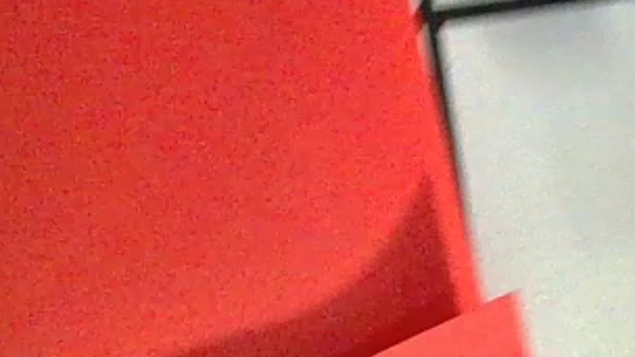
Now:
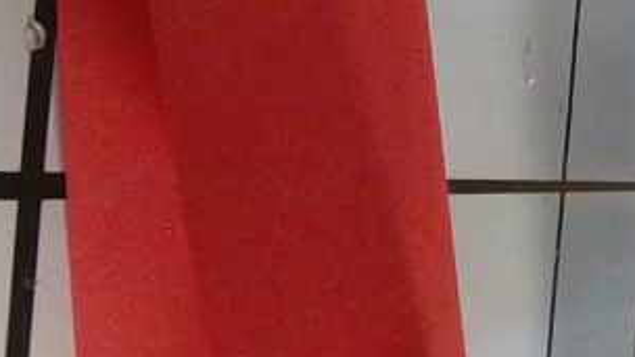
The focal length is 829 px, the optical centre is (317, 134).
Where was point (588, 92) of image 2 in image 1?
out of view
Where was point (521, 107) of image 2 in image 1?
out of view
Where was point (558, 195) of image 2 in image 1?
out of view
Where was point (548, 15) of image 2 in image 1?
out of view
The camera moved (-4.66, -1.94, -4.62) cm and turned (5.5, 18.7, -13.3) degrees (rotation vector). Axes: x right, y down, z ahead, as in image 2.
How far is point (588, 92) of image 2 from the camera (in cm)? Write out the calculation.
In image 1: out of view, so can't triangulate
Estimated depth ~ 28.6 cm
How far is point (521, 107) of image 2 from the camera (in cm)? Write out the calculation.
In image 1: out of view, so can't triangulate
Estimated depth ~ 24.3 cm
